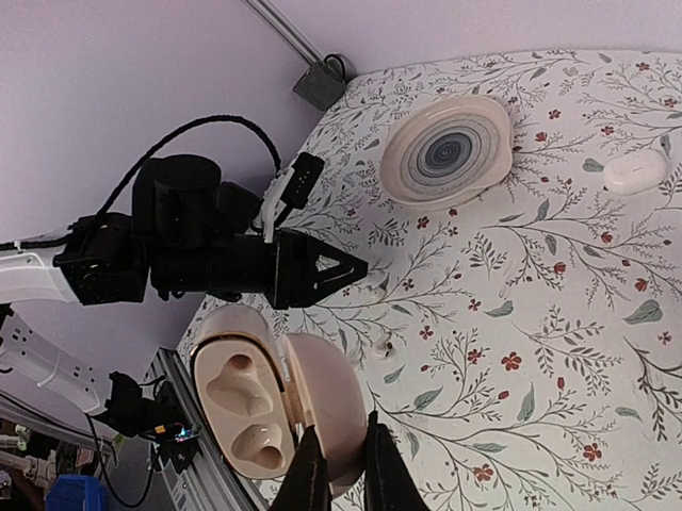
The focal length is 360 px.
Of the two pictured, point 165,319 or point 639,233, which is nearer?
point 639,233

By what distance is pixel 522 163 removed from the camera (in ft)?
1.191

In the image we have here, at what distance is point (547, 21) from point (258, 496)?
2.365ft

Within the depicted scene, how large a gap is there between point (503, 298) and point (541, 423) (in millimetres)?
119

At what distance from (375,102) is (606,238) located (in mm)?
491

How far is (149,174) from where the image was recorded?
0.253 meters

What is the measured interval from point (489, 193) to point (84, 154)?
67.4cm

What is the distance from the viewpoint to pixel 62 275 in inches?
9.84

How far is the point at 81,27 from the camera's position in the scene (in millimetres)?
462

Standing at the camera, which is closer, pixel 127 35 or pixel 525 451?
pixel 525 451

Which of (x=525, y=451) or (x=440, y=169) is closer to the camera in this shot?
(x=525, y=451)

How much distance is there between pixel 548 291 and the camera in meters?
0.282

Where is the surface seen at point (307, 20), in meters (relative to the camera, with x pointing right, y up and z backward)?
(-0.073, 0.489, -0.654)

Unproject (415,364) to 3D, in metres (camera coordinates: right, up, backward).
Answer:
(0.070, -0.107, -0.334)

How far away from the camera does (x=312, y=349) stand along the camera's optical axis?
3.64 inches

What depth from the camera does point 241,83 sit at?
69.4 centimetres

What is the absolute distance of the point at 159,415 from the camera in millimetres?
502

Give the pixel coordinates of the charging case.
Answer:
(279, 410)
